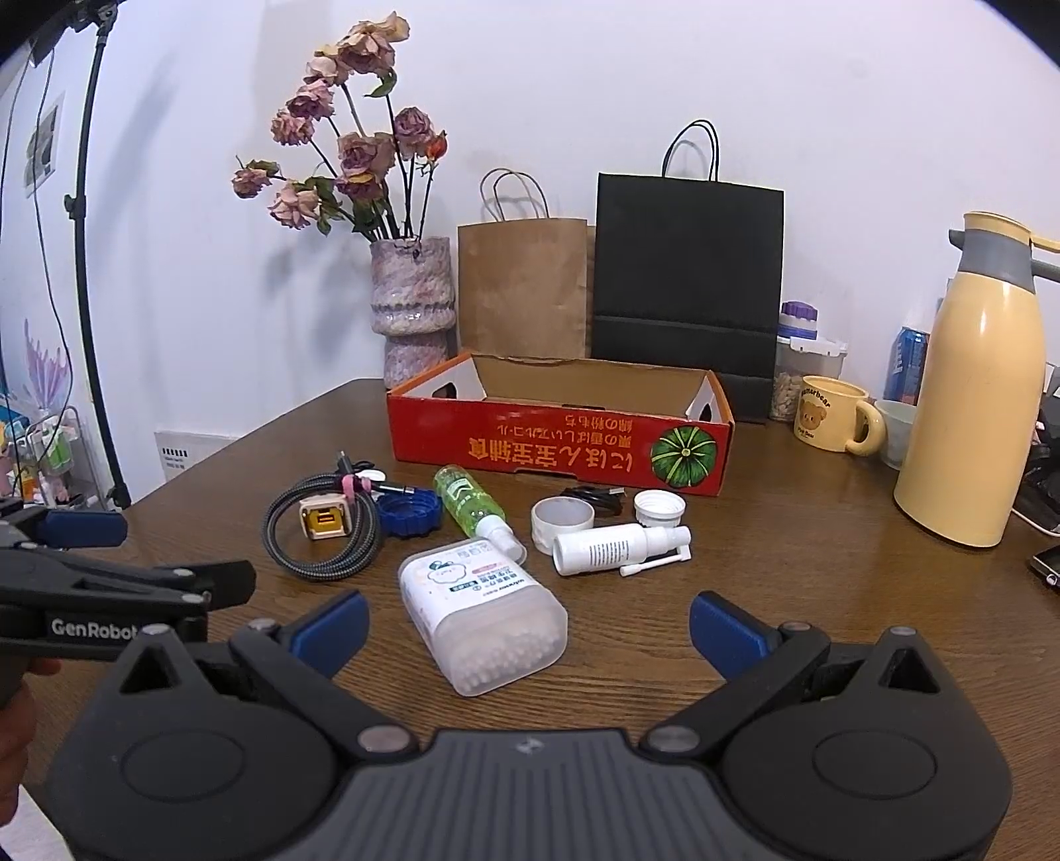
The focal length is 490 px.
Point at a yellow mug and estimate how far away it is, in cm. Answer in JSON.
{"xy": [832, 414], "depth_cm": 53.3}
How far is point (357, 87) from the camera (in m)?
0.65
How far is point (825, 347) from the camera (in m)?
0.58
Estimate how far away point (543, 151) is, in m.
0.66
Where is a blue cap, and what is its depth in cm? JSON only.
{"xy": [408, 514], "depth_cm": 37.0}
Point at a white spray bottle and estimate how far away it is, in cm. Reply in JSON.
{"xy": [620, 547], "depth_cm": 32.4}
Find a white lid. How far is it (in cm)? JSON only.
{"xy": [660, 507], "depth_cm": 38.5}
